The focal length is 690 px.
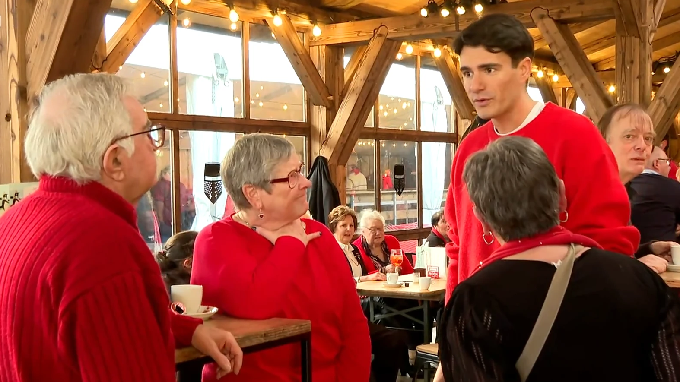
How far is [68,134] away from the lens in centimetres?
127

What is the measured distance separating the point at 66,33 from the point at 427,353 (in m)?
2.58

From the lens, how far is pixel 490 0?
274 inches

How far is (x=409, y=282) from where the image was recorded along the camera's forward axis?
491 centimetres

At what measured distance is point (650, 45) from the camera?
241 inches

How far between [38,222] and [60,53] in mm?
1594

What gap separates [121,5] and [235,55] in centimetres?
141

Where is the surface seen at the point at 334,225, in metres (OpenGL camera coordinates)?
(-0.05, -0.28, -5.46)

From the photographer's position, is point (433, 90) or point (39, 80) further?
point (433, 90)

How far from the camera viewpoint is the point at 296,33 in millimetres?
7312

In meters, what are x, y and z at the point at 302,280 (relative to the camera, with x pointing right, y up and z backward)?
(-0.11, -0.26, -2.02)

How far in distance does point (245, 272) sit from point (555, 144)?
37.1 inches

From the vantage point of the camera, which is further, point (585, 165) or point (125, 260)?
point (585, 165)

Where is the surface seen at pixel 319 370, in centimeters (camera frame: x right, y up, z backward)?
(-6, -53, -201)

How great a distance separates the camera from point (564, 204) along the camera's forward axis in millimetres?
1615

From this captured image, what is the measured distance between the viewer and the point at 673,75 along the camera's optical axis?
6.36 m

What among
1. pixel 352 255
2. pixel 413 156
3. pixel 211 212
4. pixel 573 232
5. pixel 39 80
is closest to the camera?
pixel 573 232

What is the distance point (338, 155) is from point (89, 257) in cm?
650

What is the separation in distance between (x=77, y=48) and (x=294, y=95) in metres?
5.34

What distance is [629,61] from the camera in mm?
6038

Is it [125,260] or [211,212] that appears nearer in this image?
[125,260]

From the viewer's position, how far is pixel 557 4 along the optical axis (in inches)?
258

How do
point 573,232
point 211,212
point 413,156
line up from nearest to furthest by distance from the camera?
point 573,232, point 211,212, point 413,156
